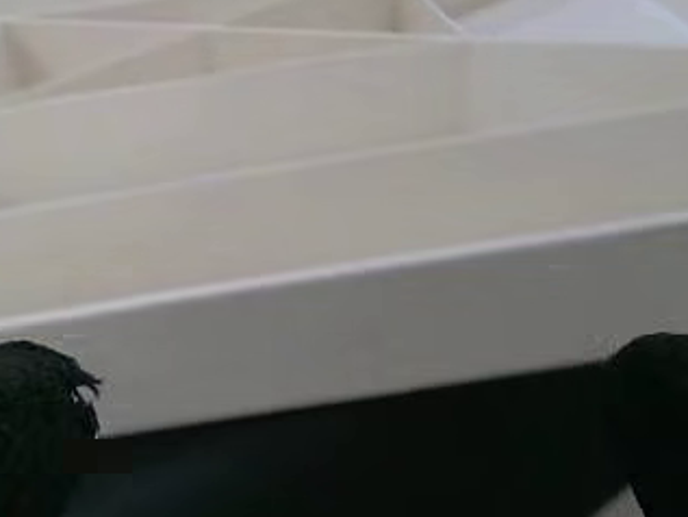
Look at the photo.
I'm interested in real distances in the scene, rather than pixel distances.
[request] What's the distance between the spot at pixel column 220, row 296 and the spot at pixel column 348, row 452?
[reply] Roughly 46 millimetres
[request] What's the distance between the spot at pixel column 476, row 361 and the spot at pixel column 387, row 498?
[reply] Roughly 39 millimetres
[request] What's the distance between the spot at pixel column 641, row 396 and the spot at pixel column 647, row 429?
[reply] Roughly 4 millimetres
[request] Compared with the spot at pixel column 387, row 498, is the spot at pixel column 641, row 396 closer to the camera? (yes/no)
[reply] Yes
